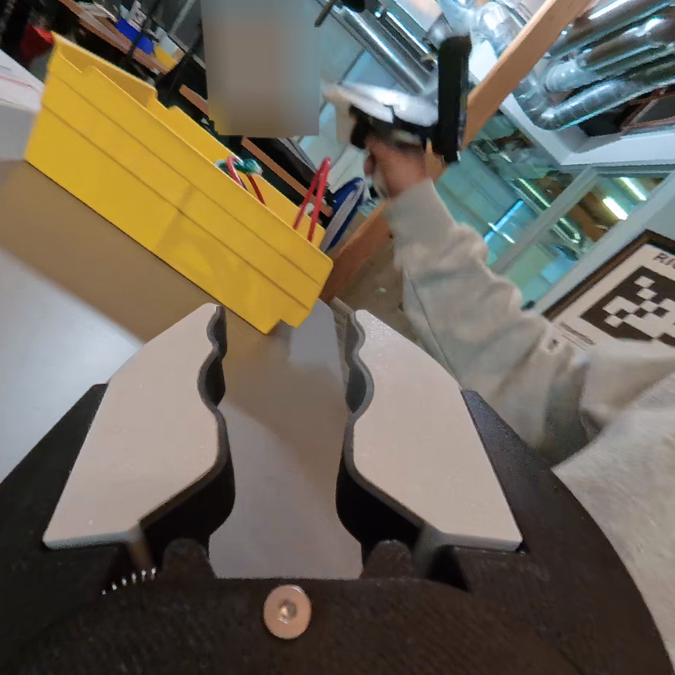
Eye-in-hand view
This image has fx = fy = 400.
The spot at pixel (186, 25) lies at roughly 191 cm from the camera.
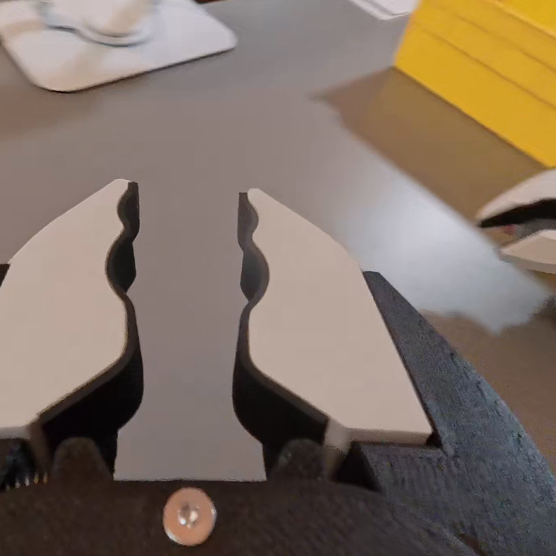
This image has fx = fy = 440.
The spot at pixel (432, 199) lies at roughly 39 cm from the camera.
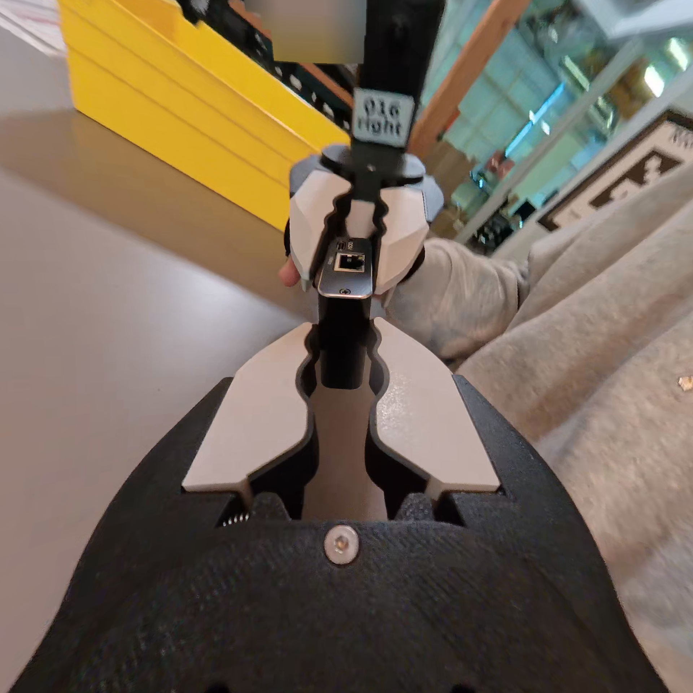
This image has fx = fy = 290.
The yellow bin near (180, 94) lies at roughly 27 cm from the camera.
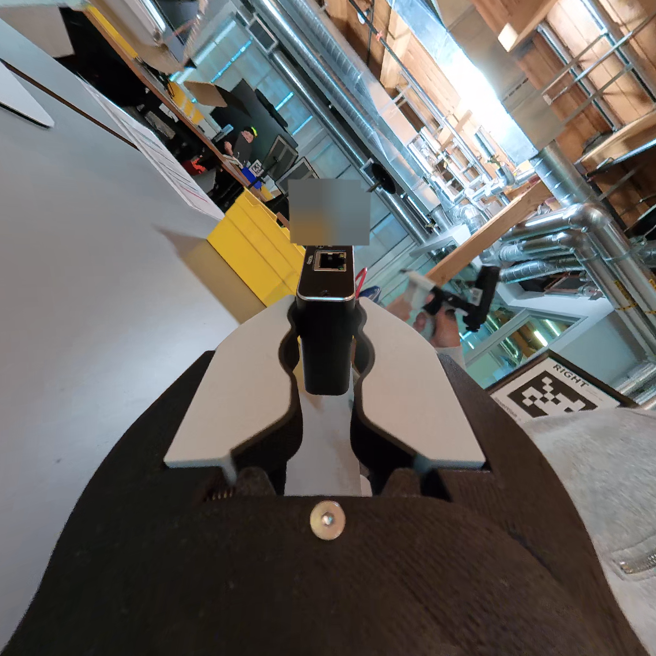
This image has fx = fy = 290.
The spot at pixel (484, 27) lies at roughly 210 cm from the camera.
